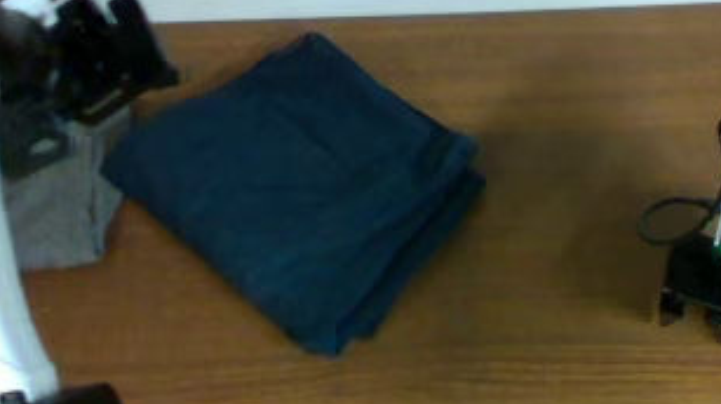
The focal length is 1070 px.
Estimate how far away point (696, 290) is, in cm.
86.3
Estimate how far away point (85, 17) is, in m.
0.678
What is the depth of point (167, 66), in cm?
68.9
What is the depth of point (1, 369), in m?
0.522
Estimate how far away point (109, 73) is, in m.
0.674
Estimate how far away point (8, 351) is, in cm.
52.5
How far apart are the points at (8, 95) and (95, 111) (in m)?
0.060
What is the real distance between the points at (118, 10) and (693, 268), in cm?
47.1
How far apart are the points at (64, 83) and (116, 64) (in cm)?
3.4
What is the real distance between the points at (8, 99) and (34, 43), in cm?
3.8
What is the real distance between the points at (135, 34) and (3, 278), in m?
0.230
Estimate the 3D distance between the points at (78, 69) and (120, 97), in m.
0.030
